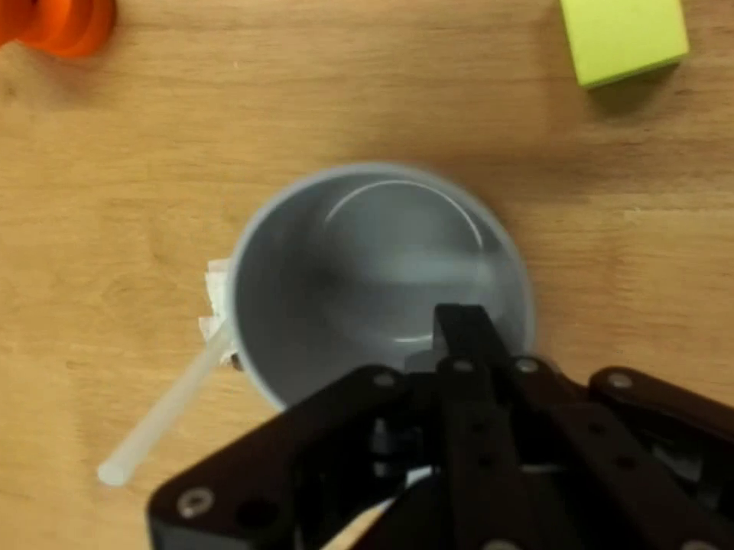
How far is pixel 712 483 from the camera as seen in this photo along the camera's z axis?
10.4 cm

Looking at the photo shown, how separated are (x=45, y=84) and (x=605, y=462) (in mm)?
246

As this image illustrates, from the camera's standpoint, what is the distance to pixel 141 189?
9.05 inches

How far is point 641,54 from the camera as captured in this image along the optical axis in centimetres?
15.3

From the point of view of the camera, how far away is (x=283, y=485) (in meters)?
0.090

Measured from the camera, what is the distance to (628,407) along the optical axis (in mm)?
113

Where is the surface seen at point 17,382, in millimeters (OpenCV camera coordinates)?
(-168, 52, 267)

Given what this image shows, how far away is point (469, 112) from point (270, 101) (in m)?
0.074

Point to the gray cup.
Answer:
[275, 305]

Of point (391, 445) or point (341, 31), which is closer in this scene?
point (391, 445)

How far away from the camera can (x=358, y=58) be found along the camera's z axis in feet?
0.652

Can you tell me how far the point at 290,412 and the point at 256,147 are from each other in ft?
0.436

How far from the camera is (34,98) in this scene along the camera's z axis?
0.763 ft

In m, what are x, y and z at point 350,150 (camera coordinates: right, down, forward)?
(-0.006, -0.046, 0.206)

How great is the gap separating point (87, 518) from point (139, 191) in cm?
16.7

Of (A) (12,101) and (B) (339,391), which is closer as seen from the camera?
(B) (339,391)

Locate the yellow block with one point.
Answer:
(627, 38)

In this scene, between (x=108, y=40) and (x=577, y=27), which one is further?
(x=108, y=40)

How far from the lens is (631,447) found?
3.67 inches
